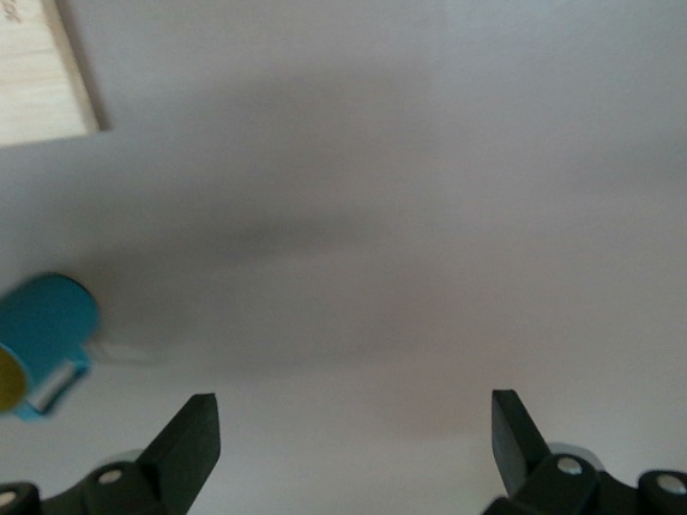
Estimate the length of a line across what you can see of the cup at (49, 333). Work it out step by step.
Actual size ~ 12.4 cm
Edges: (49, 274), (49, 414)
Size in the image = 414 - 274 = 140 px
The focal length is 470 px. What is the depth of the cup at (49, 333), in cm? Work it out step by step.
Depth = focal length * actual size / size in the image = 470 * 12.4 / 140 = 41.6 cm
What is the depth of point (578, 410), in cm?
48.0
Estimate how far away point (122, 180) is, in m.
0.394
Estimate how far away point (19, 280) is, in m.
0.433
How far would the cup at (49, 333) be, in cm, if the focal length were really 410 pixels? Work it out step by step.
Depth = focal length * actual size / size in the image = 410 * 12.4 / 140 = 36.3 cm
